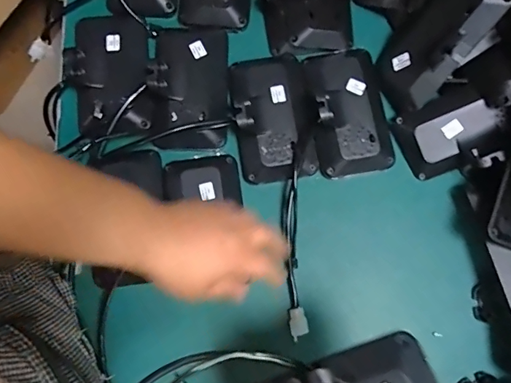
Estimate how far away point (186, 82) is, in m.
0.514
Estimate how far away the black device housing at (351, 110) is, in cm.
52.5
